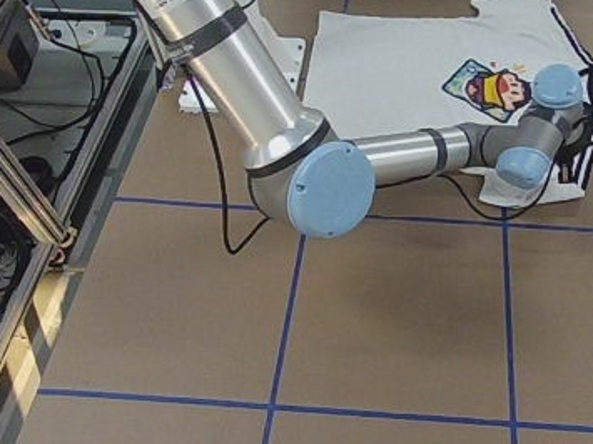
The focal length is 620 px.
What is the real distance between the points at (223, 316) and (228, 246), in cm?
14.7
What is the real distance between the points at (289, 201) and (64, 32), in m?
2.600
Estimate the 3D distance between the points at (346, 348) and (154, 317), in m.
0.356
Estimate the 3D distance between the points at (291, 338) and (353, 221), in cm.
42.8
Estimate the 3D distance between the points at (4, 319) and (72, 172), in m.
0.612
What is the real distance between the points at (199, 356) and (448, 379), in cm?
43.4
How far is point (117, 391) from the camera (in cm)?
103.8
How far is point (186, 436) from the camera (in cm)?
99.8
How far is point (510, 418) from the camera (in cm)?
101.1
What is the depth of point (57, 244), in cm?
213.1
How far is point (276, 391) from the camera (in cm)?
103.8
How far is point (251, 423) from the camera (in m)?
1.009
